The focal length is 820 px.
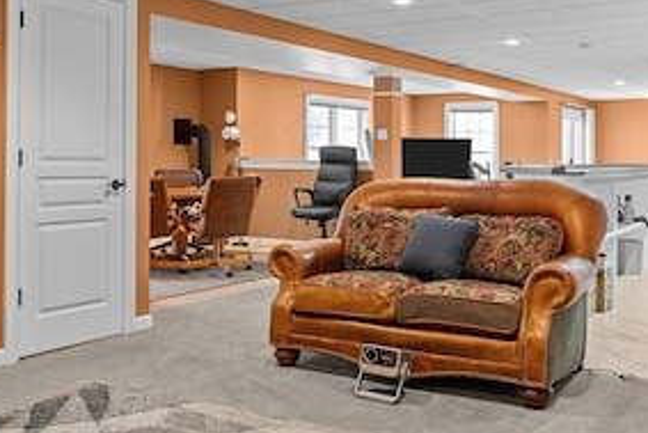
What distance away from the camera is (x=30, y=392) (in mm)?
3981

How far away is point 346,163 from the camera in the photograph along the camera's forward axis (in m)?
9.30

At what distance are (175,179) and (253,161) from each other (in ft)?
6.04

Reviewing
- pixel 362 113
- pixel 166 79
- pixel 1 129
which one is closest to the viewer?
pixel 1 129

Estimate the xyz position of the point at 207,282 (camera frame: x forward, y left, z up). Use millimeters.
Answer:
(7416, 1056, -584)

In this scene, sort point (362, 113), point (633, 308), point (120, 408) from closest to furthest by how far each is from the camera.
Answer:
point (120, 408)
point (633, 308)
point (362, 113)

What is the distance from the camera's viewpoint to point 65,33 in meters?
4.77

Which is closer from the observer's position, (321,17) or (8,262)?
(8,262)

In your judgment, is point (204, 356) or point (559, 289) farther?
point (204, 356)

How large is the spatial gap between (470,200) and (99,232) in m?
2.28

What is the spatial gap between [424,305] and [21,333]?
2.27 metres

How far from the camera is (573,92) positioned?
1459 centimetres

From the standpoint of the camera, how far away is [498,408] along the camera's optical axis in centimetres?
387

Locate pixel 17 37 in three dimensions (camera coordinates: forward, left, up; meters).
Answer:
(4.48, 1.72, 1.00)

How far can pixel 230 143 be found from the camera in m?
11.5

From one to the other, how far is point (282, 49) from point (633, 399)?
4.85 metres

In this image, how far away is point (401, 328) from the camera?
4179 mm

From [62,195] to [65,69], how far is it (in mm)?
750

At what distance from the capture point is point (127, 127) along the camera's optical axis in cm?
522

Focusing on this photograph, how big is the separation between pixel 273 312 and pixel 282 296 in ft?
0.34

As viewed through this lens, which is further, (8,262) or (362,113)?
(362,113)

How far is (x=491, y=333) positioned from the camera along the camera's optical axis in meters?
3.96

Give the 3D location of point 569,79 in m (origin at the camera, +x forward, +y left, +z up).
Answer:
(12.06, -3.58, 2.03)
